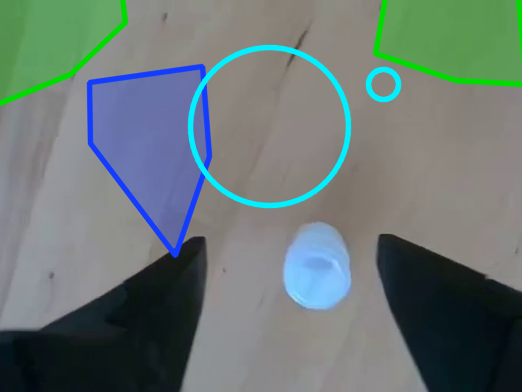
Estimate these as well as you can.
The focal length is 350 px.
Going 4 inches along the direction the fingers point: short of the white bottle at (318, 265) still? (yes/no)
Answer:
No.
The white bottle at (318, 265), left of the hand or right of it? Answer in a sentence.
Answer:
The white bottle at (318, 265) is positioned to the gripper's right.
